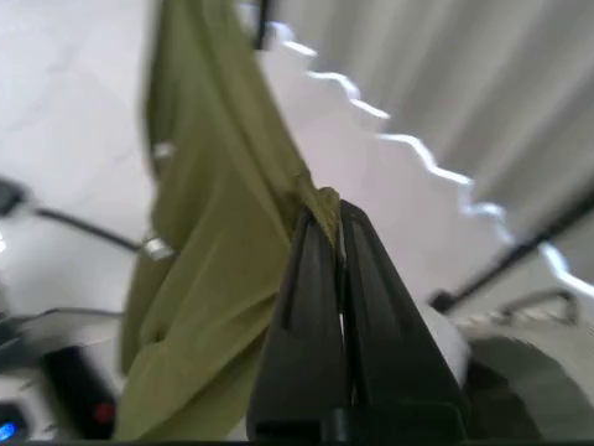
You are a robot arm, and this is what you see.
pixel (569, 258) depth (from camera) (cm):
127
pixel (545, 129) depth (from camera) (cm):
113
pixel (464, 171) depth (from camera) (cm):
142
